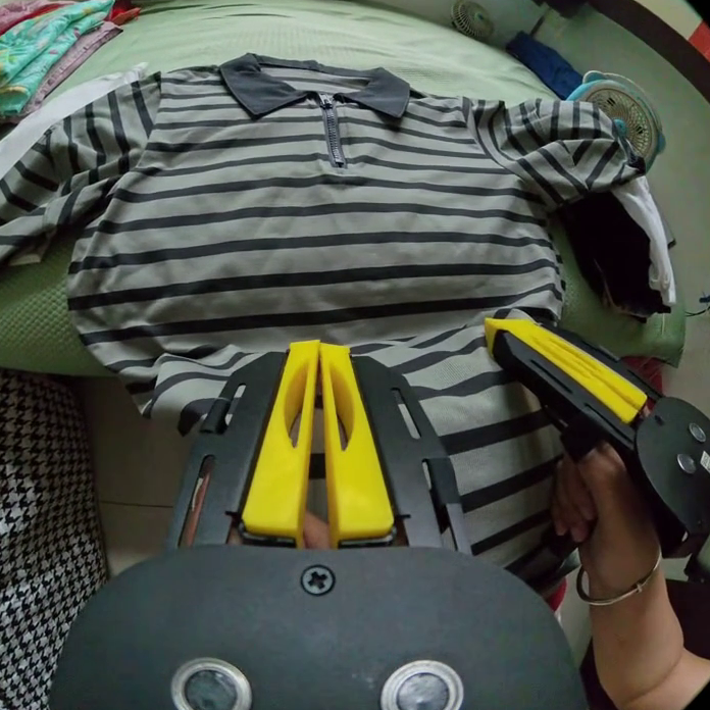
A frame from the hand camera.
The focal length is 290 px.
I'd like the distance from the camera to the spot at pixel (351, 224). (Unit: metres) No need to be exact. The depth is 0.26 metres.
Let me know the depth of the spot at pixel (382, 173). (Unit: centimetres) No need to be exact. Maybe 28 centimetres.
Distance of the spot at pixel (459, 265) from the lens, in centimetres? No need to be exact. 28 centimetres, roughly.
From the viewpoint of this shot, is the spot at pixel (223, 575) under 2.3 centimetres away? No
